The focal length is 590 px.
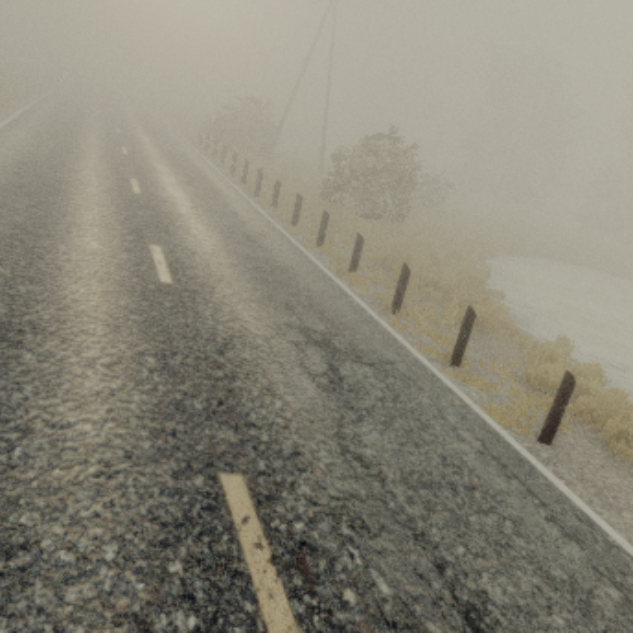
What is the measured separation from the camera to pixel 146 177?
62.2 ft

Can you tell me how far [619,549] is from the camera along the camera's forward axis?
501 cm

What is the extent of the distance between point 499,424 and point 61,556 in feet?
17.8

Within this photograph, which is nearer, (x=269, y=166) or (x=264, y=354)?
(x=264, y=354)

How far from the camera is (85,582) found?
11.7 feet

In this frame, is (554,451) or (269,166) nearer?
(554,451)

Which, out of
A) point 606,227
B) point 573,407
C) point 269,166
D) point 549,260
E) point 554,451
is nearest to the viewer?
point 554,451

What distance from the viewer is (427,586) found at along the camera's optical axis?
3959mm

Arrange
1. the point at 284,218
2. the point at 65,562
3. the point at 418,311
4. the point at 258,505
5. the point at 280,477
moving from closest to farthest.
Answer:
the point at 65,562, the point at 258,505, the point at 280,477, the point at 418,311, the point at 284,218

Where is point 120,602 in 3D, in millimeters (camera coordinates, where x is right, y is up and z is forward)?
(-1099, -1644, 3445)

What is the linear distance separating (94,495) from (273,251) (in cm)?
995

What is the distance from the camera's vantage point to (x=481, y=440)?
6.67 metres

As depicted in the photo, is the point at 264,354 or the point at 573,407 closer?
the point at 264,354

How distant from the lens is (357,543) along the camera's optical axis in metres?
4.29

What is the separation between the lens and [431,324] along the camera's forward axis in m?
12.0

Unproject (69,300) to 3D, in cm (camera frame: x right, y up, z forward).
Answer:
(-293, 13, 793)

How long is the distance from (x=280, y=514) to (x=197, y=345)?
333 cm

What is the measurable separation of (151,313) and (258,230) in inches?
317

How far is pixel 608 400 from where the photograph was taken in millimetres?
8671

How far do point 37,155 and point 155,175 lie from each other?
3.10m
